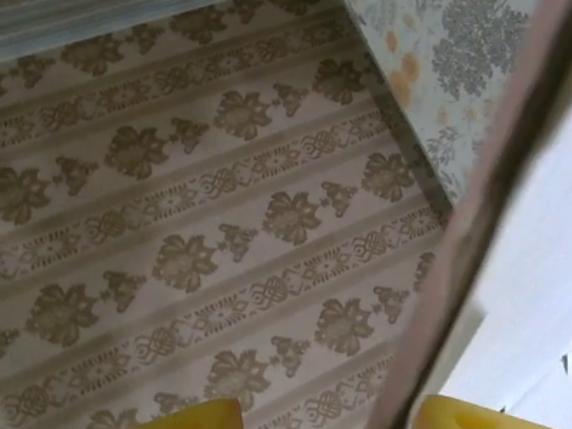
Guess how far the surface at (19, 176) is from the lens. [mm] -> 627
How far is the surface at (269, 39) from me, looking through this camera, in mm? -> 727
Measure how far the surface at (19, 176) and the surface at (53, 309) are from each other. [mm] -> 152
